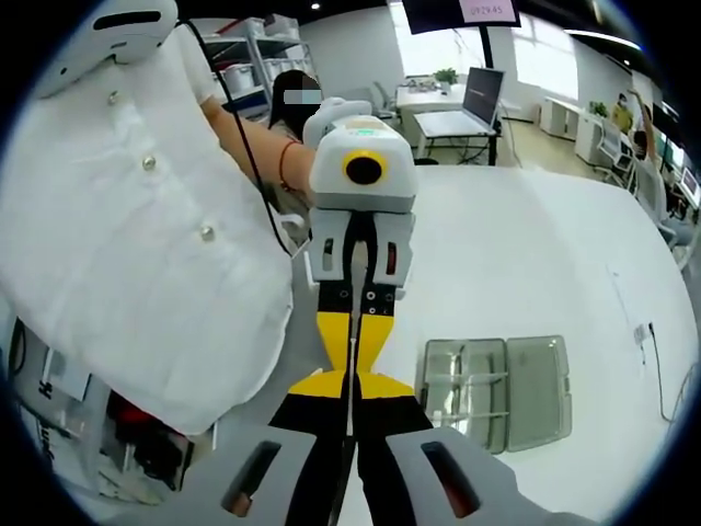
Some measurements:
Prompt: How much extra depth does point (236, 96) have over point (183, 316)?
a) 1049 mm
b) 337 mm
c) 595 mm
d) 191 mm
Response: a

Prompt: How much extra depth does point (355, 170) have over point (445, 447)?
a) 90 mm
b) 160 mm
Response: a

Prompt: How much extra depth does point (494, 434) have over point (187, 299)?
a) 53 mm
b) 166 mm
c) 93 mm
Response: a

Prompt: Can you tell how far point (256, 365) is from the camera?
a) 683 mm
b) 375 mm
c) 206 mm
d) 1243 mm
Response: c

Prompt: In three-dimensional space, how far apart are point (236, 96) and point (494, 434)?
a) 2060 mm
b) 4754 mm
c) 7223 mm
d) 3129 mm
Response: a

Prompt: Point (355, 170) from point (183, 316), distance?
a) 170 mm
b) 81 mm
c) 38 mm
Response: a

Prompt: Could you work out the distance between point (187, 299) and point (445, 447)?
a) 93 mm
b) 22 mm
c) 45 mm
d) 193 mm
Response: d

